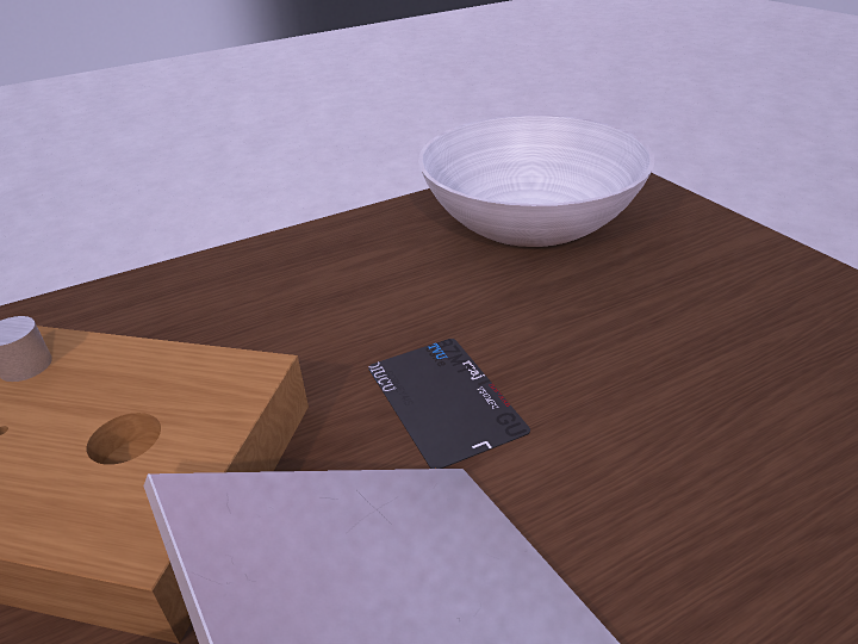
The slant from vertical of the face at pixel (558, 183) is 51 degrees.
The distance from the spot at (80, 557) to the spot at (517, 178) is 407 mm.
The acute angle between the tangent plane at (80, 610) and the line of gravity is 0 degrees.
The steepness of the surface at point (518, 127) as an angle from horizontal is 70 degrees.
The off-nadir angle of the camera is 54 degrees.
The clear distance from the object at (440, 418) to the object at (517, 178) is 87 mm.
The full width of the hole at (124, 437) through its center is 30 mm.
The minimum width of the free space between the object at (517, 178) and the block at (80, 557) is 157 mm.
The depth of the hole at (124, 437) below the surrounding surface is 16 mm.
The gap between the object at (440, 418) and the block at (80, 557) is 39 mm.
